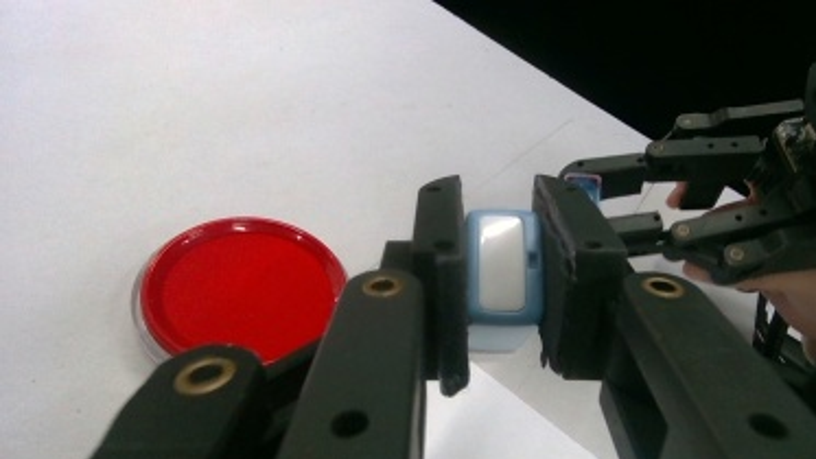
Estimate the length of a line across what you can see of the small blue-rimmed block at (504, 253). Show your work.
Actual size ≈ 2.4 cm
Edges: (504, 210), (504, 322)
Apparent size = 322 - 210 = 112 px
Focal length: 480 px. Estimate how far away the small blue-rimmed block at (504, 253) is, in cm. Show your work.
Depth = focal length · actual size / apparent size = 480 · 2.4 / 112 = 10.3 cm
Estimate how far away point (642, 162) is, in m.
0.227
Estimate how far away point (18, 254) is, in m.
0.178
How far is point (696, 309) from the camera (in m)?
0.073
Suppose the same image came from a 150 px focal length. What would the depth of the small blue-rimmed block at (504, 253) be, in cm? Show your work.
Depth = focal length · actual size / apparent size = 150 · 2.4 / 112 = 3.2 cm
